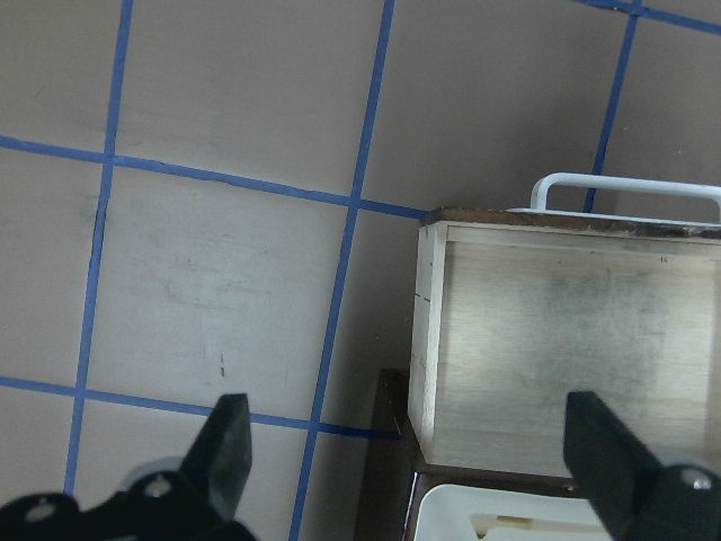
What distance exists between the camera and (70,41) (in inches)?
18.93

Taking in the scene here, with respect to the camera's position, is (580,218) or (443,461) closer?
(580,218)

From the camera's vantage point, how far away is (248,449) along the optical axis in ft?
0.468

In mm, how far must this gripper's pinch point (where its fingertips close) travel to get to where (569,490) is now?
245

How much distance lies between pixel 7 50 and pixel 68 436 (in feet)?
1.235

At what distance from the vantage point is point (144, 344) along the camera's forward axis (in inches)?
20.76

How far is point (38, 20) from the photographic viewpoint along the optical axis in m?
0.476

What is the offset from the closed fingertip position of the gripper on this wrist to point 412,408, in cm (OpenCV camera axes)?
(2.3, 7.0, 25.3)

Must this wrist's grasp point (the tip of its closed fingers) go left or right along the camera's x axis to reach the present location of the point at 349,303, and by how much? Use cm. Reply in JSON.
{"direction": "left", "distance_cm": 3.1}

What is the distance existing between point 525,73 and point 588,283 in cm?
22.0

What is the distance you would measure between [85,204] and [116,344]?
14.0cm

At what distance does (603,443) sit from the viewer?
0.119 m

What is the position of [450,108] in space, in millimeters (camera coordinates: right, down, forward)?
(79, -156, 514)

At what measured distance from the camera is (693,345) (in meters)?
0.442

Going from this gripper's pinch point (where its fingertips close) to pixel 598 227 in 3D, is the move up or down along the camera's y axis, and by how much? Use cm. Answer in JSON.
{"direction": "up", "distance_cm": 6.7}

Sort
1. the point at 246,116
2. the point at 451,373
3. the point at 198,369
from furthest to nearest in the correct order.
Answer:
the point at 198,369
the point at 246,116
the point at 451,373

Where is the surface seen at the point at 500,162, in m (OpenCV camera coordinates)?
(0.131, -0.106, 0.525)

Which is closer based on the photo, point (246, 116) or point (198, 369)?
point (246, 116)

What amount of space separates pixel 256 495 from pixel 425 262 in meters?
0.336

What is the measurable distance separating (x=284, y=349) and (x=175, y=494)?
0.447 metres

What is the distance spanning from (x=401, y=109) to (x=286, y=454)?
1.221 ft

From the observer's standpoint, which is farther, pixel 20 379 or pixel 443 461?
pixel 20 379

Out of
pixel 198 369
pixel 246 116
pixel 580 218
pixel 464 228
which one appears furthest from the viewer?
pixel 198 369

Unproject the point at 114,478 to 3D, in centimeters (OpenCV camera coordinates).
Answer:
(-26.4, 21.7, 54.5)

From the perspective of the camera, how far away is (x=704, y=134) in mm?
537

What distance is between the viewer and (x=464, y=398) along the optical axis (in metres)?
0.425

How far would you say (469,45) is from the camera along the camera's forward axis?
506 millimetres
